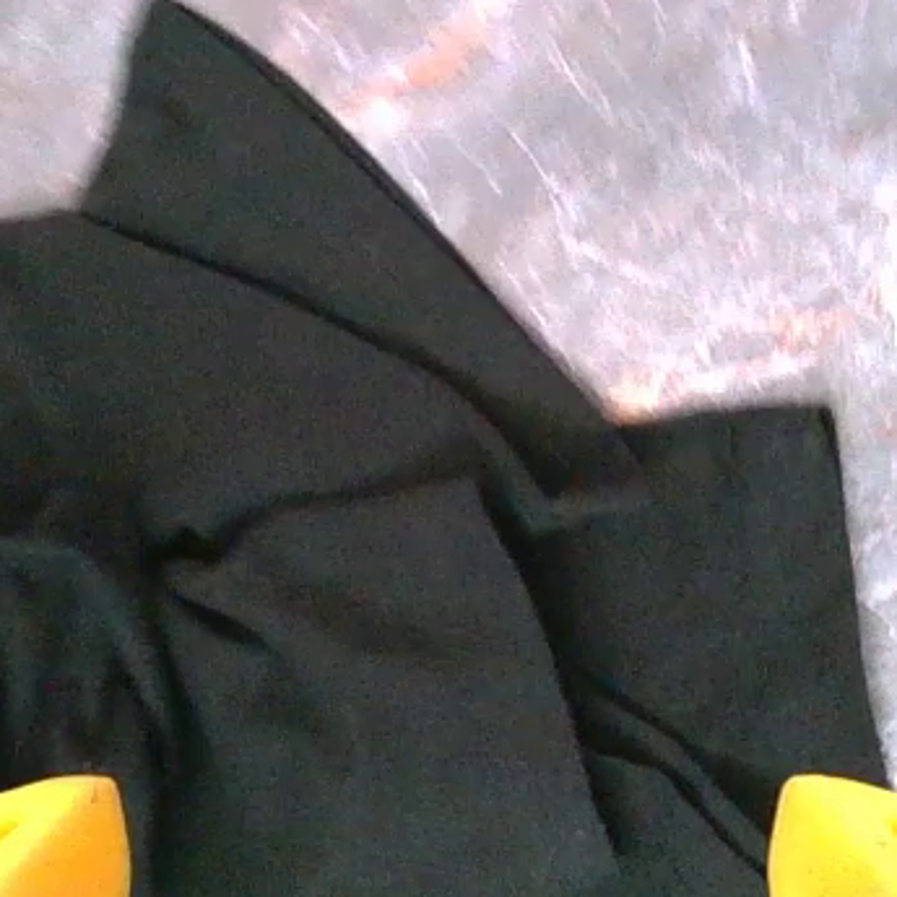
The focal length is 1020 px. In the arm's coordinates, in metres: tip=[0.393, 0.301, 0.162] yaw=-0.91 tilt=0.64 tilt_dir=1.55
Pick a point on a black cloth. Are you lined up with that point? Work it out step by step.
Black cloth: pixel (183, 487)
Going straight down, the gripper lands at: (782, 567)
Error right in the image ≈ -0.147 m
Error up in the image ≈ 0.012 m
Image right, in the arm's axes = (cos(yaw), sin(yaw)) = (cos(-0.91), sin(-0.91)) = (0.614, -0.790)
Image up, in the arm's axes = (-sin(yaw), cos(yaw)) = (0.790, 0.614)
Move = error right × image right + error up × image up = -0.147 × (0.614, -0.790) + 0.012 × (0.790, 0.614) = (-0.081, 0.123) m
New position = tip + move = (0.393, 0.301) + (-0.081, 0.123) = (0.312, 0.424) m
Length of the move = √((-0.081)² + 0.123²) = 0.147 m
Lined up (within 0.02 m)? 0.147 ≥ 0.02, so no
